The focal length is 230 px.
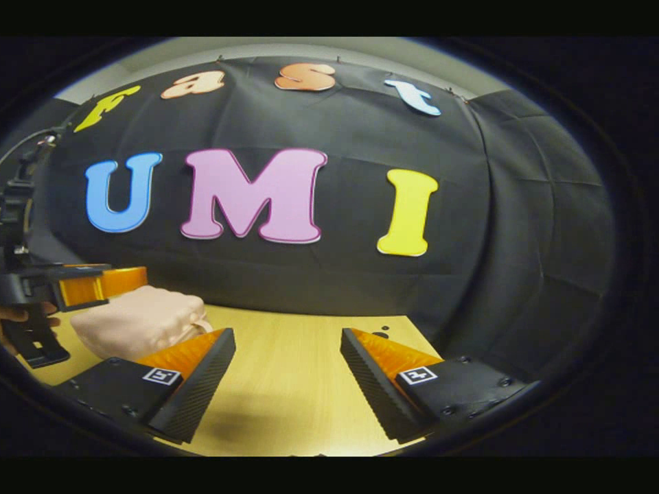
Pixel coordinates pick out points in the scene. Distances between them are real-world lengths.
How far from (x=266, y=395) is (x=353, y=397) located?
0.173 meters

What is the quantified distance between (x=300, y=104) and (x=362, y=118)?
17.8 cm

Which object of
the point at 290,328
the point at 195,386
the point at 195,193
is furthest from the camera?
the point at 290,328

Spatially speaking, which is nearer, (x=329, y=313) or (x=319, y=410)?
(x=319, y=410)

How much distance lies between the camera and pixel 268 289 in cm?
59.5

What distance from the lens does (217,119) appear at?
0.458 m

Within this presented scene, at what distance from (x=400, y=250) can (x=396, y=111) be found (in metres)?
0.482

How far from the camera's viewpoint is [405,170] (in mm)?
556

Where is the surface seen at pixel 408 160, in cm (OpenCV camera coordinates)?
(23.6, -27.8, 55.3)

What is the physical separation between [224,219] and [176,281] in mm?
292

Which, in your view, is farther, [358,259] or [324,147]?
[358,259]

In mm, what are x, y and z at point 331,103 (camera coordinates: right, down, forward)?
(30, -462, 497)

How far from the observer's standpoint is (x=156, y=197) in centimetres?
45.7

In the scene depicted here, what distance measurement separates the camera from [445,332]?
0.729 m

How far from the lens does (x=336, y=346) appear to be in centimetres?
51.9

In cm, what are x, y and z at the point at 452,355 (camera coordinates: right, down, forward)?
(51.7, 47.1, 66.4)

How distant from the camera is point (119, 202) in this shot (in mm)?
417

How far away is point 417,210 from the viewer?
58.2cm

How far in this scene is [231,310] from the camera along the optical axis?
2.070 ft

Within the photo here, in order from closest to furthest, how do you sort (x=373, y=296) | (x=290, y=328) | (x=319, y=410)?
(x=319, y=410)
(x=290, y=328)
(x=373, y=296)

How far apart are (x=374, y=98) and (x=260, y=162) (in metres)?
0.425

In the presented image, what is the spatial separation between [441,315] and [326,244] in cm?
54.8

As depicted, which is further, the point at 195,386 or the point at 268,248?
the point at 268,248
